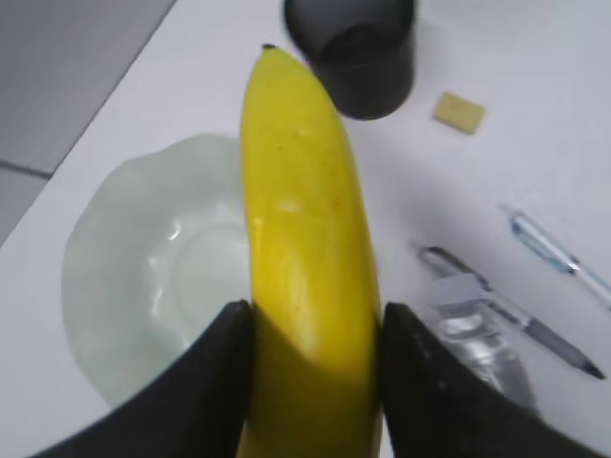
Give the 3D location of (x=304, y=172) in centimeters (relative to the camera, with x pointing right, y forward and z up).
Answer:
(0.0, 11.2, 0.9)

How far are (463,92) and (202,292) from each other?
0.841 ft

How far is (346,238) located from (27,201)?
0.40 metres

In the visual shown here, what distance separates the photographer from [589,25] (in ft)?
1.13

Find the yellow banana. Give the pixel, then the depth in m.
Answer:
(301,219), 0.107 m

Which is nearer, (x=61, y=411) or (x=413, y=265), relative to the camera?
(x=413, y=265)

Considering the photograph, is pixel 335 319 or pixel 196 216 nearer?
pixel 335 319

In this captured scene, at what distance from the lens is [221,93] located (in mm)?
398

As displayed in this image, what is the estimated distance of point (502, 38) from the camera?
357 millimetres

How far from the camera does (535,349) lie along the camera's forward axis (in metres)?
0.33

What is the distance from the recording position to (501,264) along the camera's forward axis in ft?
1.10

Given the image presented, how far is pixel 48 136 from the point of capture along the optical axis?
388mm

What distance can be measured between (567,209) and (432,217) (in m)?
0.09

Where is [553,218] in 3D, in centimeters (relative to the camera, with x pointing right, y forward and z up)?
(17.4, 33.3, -0.5)

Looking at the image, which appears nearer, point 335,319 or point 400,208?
point 335,319

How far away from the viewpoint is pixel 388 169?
361mm

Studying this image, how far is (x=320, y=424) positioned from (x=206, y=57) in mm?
366

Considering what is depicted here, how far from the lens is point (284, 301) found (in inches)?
4.05
